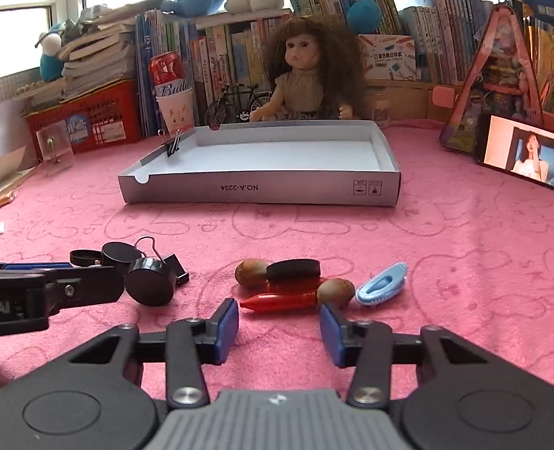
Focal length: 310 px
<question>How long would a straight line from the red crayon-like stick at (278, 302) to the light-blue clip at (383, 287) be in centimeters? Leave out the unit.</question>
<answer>6.5</answer>
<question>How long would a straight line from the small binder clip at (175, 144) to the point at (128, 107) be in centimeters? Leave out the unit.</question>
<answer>29.3</answer>
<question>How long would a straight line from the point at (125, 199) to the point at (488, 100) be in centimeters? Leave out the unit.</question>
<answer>52.2</answer>
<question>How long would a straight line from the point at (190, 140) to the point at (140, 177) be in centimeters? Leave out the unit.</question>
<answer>19.8</answer>
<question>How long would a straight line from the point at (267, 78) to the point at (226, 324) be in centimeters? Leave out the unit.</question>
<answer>61.5</answer>
